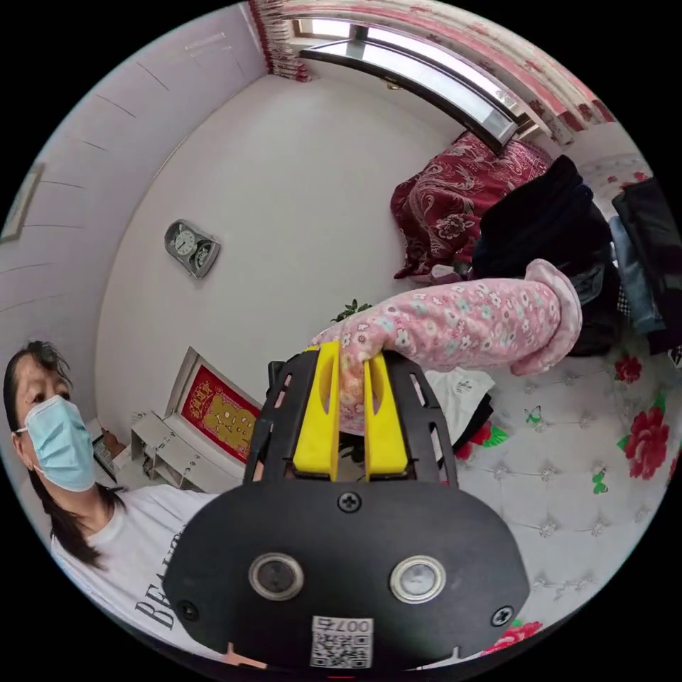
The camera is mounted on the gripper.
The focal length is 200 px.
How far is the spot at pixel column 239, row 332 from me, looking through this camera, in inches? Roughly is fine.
I'd estimate 46 in.
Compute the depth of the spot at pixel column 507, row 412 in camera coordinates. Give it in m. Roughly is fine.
Roughly 0.41 m from the viewpoint.
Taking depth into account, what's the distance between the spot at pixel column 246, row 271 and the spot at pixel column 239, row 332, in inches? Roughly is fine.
About 15 in.
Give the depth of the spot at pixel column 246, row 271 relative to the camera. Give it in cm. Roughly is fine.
Maybe 109 cm.
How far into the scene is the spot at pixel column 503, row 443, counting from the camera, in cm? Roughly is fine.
36 cm from the camera.
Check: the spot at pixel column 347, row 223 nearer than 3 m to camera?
yes
